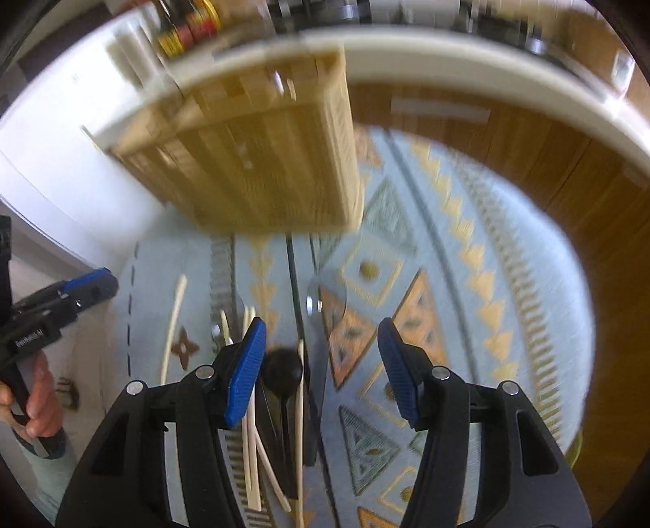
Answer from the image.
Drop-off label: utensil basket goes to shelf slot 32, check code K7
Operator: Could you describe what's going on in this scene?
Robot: A black gripper with blue-tipped fingers is held over a patterned light-blue rug scattered with chopsticks and spoons. A yellow slatted basket lies tipped over near a curved white surface, and wood flooring shows on the right. At the left edge, a hand holds another black device with a blue tip.
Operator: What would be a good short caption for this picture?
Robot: Spilled utensils beside a tipped basket
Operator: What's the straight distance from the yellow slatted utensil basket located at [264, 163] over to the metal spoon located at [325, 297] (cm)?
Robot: roughly 11.6 centimeters
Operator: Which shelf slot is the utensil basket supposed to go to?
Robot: Slot 32
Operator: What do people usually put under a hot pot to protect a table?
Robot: A trivet
